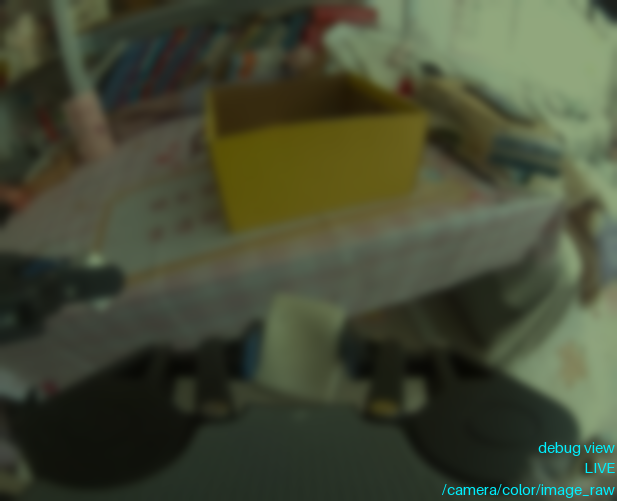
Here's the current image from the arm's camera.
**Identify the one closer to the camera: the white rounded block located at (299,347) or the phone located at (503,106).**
The white rounded block

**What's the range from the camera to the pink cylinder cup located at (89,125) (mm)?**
436 millimetres

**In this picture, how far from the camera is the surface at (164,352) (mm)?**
81 millimetres

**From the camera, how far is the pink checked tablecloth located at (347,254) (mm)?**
303 millimetres

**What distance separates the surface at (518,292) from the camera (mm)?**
567 millimetres

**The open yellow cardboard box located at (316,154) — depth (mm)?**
266 millimetres

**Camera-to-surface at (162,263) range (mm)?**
289 millimetres

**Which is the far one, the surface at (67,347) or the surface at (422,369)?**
The surface at (67,347)

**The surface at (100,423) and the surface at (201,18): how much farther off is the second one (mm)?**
561 millimetres

